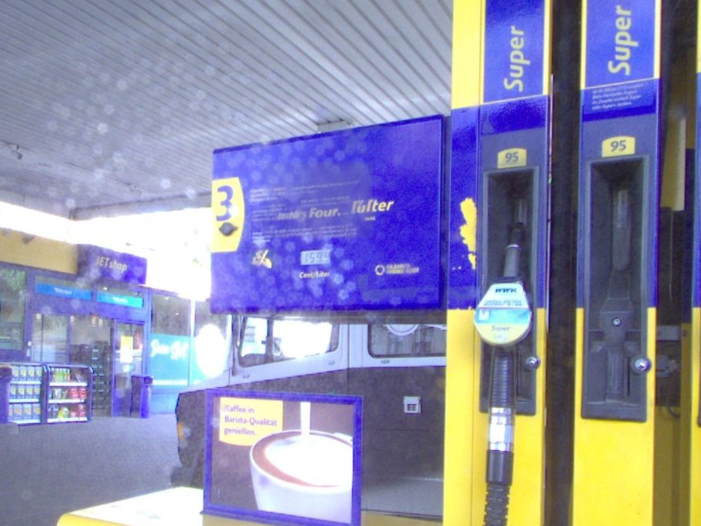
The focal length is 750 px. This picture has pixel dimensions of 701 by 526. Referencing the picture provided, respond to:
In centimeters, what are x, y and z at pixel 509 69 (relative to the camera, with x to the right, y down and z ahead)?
(24, -28, 127)

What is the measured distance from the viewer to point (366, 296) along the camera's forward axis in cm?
128

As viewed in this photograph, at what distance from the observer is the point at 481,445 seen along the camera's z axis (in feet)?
17.2

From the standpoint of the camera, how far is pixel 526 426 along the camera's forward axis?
514 centimetres

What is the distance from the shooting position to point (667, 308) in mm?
1266

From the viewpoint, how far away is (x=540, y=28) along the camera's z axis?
1.51 m

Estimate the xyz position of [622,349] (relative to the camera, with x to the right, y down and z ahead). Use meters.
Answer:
(0.42, 0.13, 1.27)

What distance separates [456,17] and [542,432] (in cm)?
427

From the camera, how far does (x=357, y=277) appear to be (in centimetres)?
130

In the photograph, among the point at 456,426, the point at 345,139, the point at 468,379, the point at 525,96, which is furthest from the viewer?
the point at 456,426

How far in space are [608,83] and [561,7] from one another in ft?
0.50

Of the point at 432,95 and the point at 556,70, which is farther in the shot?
the point at 556,70

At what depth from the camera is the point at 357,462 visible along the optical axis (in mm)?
5628

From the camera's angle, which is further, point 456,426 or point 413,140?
point 456,426

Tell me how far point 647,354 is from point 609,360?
0.06m

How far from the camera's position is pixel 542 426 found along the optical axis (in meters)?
5.12

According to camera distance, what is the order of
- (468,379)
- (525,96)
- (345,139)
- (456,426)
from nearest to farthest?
(525,96) → (345,139) → (468,379) → (456,426)

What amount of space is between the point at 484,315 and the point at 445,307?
0.07 metres

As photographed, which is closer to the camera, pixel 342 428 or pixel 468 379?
pixel 468 379

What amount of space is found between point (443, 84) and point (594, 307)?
41 centimetres

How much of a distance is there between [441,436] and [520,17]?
173 inches

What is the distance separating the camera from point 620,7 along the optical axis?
1226 mm

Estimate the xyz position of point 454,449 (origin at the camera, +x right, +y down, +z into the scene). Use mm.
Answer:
(718, 1235, 5297)
